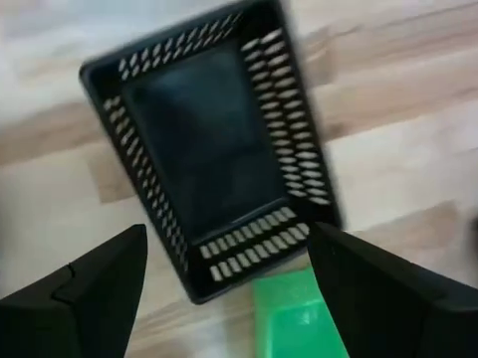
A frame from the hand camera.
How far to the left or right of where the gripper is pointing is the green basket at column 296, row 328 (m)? 0.082 m to the right
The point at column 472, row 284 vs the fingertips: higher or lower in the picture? Lower
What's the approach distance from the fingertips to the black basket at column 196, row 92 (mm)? Roughly 135 mm
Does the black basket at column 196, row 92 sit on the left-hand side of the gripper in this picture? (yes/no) Yes
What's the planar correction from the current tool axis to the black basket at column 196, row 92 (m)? 0.012 m to the left, 0.037 m up
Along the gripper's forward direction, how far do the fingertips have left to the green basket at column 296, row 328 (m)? Roughly 0.141 m
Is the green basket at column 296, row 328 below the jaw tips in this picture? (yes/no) Yes
